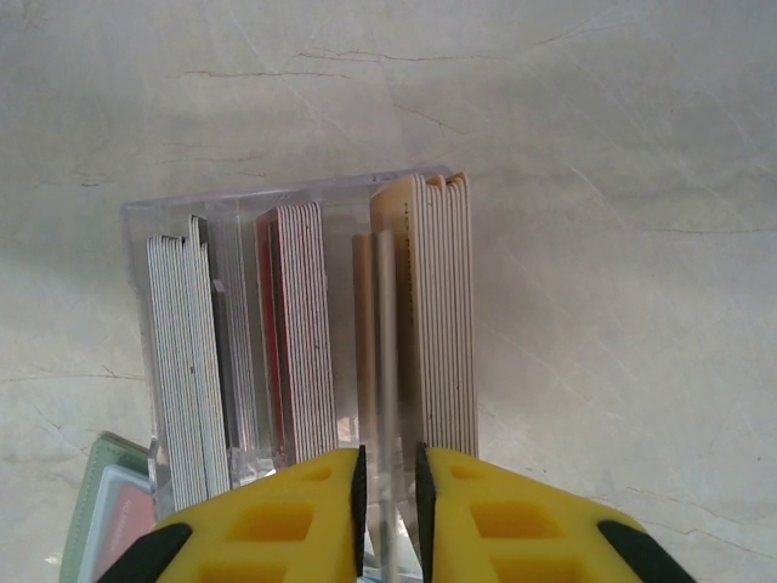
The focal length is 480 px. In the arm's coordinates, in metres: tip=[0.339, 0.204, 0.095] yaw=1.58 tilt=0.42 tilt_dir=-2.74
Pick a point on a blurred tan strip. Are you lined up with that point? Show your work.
Blurred tan strip: pixel (386, 354)
Going straight down, the gripper lands at: (402, 438)
Gap right in the picture ≈ -0.004 m
Gap up in the picture ≈ 0.020 m
Picture right, in the arm's axes = (cos(yaw), sin(yaw)) = (cos(1.58), sin(1.58)) = (-0.009, 1.000)
Picture up, in the arm's axes = (-sin(yaw), cos(yaw)) = (-1.000, -0.009)
Move = gap right · picture right + gap up · picture up = -0.004 · (-0.009, 1.000) + 0.020 · (-1.000, -0.009) = (-0.020, -0.004) m
Goal = tip + move = (0.339, 0.204) + (-0.020, -0.004) = (0.319, 0.200) m
Length of the move = √((-0.020)² + (-0.004)²) = 0.02040 m
Lined up (within 0.02 m)? 0.02040 ≥ 0.02, so no
